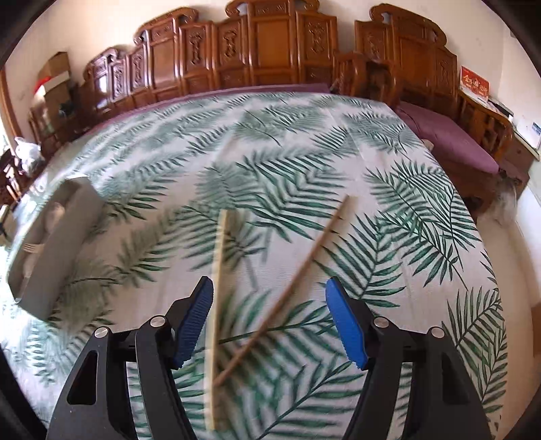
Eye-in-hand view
Query: If you stretched a string from pixel [369, 162] straight to pixel [263, 398], how long would it be, in mm? No need to be exact. Digits only.
Result: 284
Query: Between pixel [203, 389] and pixel [172, 195], which is further from where the shot was taken?
Result: pixel [172, 195]
Query: Could you work out the distance between pixel [278, 165] and pixel [299, 392], in mm? No need to be exact. Digits only.
Result: 238
